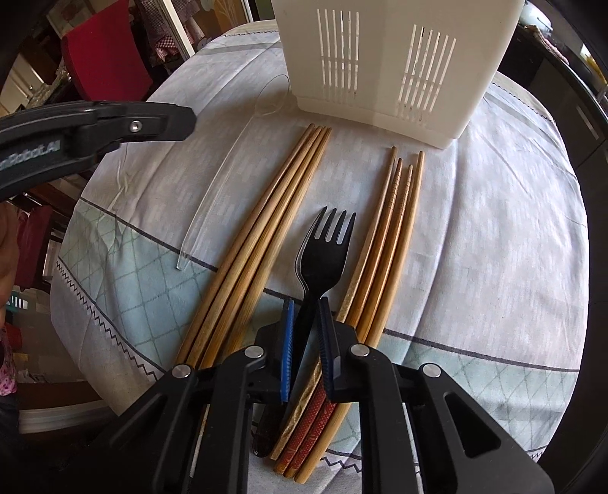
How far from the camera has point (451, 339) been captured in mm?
113

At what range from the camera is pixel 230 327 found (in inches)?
5.11

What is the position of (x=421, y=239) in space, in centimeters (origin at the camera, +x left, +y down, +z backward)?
(-7.4, -0.7, -13.3)

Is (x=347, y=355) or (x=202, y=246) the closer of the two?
(x=347, y=355)

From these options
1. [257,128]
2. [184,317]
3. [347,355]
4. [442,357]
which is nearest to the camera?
[347,355]

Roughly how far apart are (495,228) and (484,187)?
0.111 ft

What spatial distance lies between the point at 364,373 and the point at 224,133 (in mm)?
199

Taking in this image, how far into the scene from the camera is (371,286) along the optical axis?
0.413ft

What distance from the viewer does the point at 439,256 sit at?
12.9 centimetres

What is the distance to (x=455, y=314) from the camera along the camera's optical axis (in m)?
0.117

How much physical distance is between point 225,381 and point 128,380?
5.62 inches

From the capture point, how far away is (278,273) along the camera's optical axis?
5.41 inches

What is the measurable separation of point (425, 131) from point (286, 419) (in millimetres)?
213

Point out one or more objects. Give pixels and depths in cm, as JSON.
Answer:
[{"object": "bench", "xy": [494, 247], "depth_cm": 12.4}, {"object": "black fork", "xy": [323, 258], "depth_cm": 13.1}]

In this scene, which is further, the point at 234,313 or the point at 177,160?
the point at 177,160

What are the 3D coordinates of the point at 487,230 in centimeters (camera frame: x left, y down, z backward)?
(-13.2, -1.4, -12.8)

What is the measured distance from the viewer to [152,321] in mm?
138

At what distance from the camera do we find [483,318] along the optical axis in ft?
0.371
